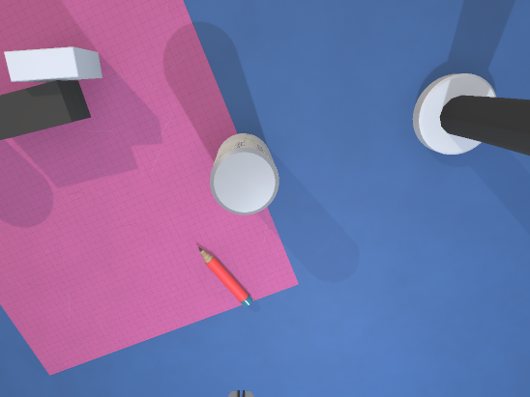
Compute the lateral displacement of the marker at pixel (226,278) from the center of the fingertips. (in m) Round it.

left 0.02

Quick one: lateral offset from the jaws to the box at pixel (52,65) in m? Round it.

left 0.18

left shift needed to align gripper with the block at pixel (28,110)? Answer yes or no.

Yes

Should the end effector go left or right so it's aligned with pixel (255,88)?

right

fingertips—the can at pixel (244,175) distance in m? Round it. Number only.

0.28

Does aligning the hand with pixel (106,222) involve moving right? Answer yes or no.

No

